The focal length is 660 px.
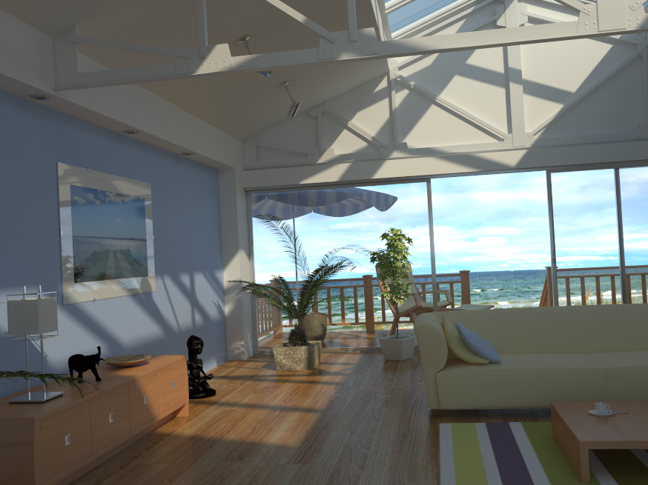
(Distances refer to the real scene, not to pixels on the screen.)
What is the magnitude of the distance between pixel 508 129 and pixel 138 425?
5.22 m

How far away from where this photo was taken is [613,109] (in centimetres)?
722

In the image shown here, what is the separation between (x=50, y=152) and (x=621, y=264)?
5.86 meters

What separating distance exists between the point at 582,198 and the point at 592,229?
0.36m

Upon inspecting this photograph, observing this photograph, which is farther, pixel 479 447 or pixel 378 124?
pixel 378 124

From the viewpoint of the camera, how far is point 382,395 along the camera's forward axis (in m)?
5.28

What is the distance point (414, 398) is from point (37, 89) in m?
3.41

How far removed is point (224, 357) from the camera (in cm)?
741

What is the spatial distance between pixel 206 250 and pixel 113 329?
7.15 ft

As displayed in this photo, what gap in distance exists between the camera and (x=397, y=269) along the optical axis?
6.86 metres

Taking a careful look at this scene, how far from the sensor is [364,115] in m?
7.69

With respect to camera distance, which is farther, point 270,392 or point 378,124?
point 378,124

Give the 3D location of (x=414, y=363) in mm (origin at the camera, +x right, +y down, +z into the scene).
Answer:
(925, 1230, 6692)

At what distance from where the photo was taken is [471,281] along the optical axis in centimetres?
1389

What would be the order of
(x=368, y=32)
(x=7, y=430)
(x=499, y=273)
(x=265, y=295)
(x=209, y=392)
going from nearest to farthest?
(x=7, y=430), (x=368, y=32), (x=209, y=392), (x=265, y=295), (x=499, y=273)

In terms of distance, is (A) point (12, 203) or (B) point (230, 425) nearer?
(A) point (12, 203)

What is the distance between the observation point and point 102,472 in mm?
3678

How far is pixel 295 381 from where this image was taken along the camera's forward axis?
604 cm

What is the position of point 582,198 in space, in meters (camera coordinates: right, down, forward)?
(2.85, -0.48, 7.24)

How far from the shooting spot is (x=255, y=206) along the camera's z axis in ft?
26.0

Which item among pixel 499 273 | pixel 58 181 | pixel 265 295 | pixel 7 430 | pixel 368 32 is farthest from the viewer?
pixel 499 273

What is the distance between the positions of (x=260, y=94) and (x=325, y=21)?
128cm

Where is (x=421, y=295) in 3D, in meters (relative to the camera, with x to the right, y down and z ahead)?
(1.13, 0.61, 7.58)
